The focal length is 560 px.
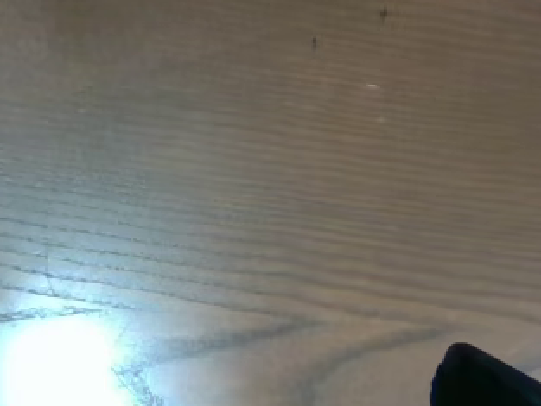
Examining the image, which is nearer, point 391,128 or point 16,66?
point 16,66

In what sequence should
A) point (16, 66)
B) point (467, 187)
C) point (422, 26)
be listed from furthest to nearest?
point (467, 187)
point (422, 26)
point (16, 66)

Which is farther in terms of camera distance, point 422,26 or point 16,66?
point 422,26

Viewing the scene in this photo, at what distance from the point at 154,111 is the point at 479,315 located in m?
0.22

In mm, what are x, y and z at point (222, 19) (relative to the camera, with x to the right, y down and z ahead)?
(-23, -86, 260)

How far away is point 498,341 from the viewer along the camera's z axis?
35.4 centimetres

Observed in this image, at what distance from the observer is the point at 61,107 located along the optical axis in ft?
0.81

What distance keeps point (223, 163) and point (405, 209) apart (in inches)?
4.04

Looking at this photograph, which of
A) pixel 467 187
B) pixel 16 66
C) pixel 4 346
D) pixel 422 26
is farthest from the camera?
pixel 467 187

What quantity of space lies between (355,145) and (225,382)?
14.2 centimetres

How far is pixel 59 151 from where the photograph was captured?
0.25 meters

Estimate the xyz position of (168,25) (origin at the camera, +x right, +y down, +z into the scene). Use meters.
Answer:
(-0.047, -0.082, 0.253)

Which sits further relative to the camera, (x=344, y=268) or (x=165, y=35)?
(x=344, y=268)

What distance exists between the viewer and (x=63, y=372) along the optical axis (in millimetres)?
276

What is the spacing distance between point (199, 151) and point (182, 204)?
2.8 centimetres

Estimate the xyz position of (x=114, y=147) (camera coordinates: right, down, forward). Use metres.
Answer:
(-0.074, -0.026, 0.258)

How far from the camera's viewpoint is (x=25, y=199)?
25.0 centimetres

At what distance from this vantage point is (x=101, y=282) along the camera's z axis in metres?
0.27

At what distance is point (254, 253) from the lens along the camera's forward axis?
0.963 feet

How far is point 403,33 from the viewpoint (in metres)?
0.29

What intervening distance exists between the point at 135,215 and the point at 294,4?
0.13m

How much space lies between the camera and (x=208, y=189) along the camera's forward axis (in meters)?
0.28

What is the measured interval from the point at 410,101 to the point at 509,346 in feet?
0.52
